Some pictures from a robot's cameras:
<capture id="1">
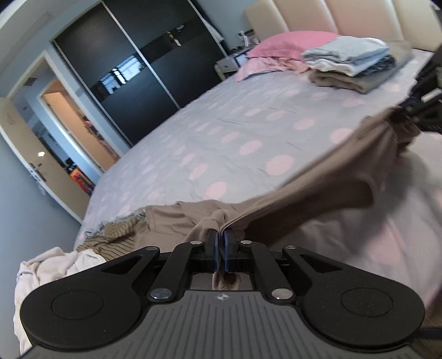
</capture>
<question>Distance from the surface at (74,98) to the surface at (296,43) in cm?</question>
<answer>219.7 centimetres.</answer>
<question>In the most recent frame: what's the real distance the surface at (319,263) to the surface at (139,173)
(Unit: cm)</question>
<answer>101.7 centimetres.</answer>
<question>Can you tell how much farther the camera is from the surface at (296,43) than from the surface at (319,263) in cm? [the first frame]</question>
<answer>78.4 centimetres.</answer>
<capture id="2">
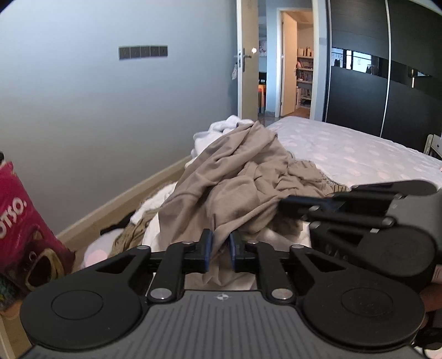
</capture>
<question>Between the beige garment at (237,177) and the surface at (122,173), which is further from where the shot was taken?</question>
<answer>The surface at (122,173).</answer>
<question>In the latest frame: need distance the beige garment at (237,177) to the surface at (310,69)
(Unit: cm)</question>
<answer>420.8 centimetres.</answer>
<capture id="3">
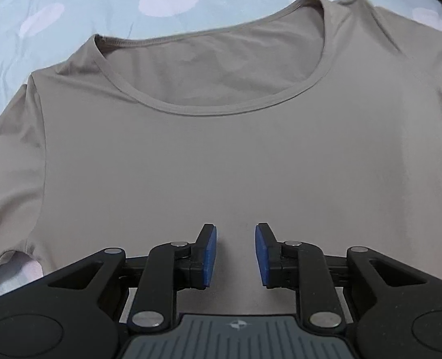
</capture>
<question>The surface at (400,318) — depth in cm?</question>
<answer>5.3 centimetres.</answer>
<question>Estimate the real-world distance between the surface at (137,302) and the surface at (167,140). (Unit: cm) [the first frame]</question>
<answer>114.6 centimetres.</answer>
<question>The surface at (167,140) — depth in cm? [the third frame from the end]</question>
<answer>112.4 centimetres.</answer>
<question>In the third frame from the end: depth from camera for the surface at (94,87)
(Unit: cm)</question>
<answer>193.7 centimetres.</answer>
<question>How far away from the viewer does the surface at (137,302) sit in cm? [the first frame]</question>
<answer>5.1 centimetres.</answer>
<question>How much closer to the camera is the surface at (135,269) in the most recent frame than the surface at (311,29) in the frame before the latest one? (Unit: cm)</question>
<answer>292.6 centimetres.</answer>
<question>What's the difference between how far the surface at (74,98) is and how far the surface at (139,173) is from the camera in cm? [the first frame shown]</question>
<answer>73.4 centimetres.</answer>
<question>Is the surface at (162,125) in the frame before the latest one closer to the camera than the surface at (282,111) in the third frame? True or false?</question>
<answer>False.</answer>
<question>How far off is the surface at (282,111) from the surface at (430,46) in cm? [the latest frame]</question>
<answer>22.5 centimetres.</answer>
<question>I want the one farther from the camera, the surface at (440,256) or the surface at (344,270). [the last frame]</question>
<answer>The surface at (440,256).</answer>
